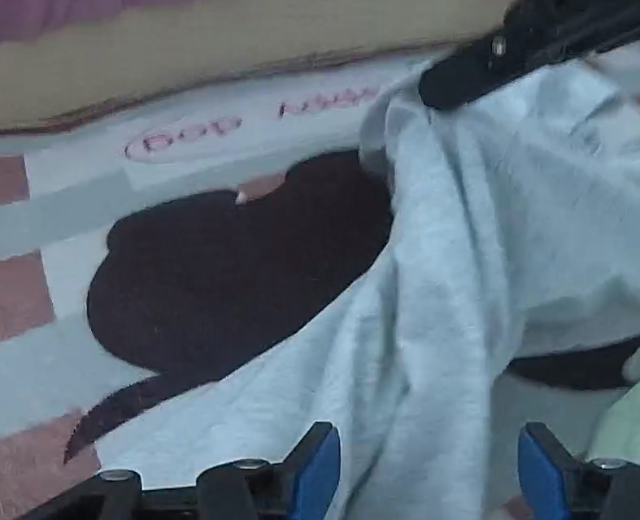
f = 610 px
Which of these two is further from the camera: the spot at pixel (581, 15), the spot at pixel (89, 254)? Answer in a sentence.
Of the spot at pixel (581, 15) and the spot at pixel (89, 254), the one sitting further away is the spot at pixel (89, 254).

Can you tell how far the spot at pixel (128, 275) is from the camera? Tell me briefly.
The spot at pixel (128, 275) sits 35.5 cm from the camera.

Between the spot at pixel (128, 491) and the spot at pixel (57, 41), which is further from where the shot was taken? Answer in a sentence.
Of the spot at pixel (57, 41) and the spot at pixel (128, 491), the one sitting further away is the spot at pixel (57, 41).

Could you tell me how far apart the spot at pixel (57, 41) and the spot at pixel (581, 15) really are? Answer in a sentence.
The real-world distance between the spot at pixel (57, 41) and the spot at pixel (581, 15) is approximately 42.5 cm.

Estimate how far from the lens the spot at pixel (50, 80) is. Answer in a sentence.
Relative to the camera, the spot at pixel (50, 80) sits at a depth of 45.2 cm.

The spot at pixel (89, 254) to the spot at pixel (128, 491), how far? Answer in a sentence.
A string stretched from the spot at pixel (89, 254) to the spot at pixel (128, 491) would measure 30.4 cm.

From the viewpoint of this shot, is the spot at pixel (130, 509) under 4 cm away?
No.

